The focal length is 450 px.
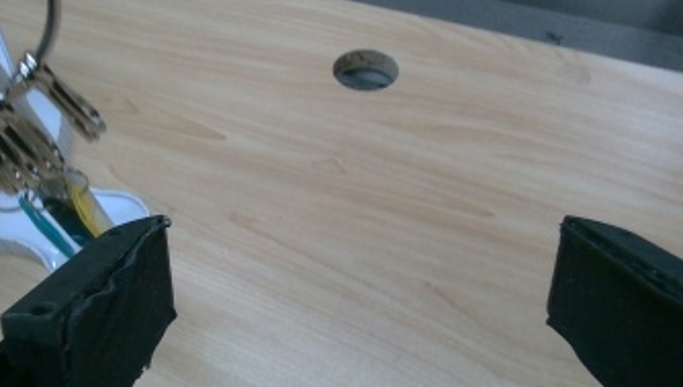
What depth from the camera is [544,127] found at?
30.4 centimetres

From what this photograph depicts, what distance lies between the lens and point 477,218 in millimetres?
259

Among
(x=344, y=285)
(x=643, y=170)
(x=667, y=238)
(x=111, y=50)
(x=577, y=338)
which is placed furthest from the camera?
(x=111, y=50)

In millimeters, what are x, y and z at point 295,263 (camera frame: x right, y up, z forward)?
(-25, -38, 239)

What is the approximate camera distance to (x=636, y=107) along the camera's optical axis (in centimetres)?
31.8

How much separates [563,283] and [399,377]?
133 millimetres

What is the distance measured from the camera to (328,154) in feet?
0.941

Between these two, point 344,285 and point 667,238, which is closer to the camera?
point 344,285

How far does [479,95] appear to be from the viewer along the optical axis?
1.061 feet

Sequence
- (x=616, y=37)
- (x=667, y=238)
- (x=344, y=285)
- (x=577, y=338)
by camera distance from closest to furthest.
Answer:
(x=577, y=338)
(x=344, y=285)
(x=667, y=238)
(x=616, y=37)

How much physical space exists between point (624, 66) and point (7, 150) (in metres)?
0.391

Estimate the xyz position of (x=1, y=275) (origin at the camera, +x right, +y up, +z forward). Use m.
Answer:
(-0.185, -0.044, 0.231)

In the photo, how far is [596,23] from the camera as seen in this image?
4.579 ft

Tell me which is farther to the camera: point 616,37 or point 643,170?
point 616,37

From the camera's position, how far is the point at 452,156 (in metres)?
0.287

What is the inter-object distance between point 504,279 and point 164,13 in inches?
13.57

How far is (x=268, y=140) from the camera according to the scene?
0.293m

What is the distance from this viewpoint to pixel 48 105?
11.33 inches

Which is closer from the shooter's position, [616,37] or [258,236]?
[258,236]

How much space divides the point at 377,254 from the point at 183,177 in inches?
5.09

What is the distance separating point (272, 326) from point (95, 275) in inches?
6.30

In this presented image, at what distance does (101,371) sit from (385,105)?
0.898 ft

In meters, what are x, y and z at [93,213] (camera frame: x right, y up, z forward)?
(-0.115, -0.009, 0.200)
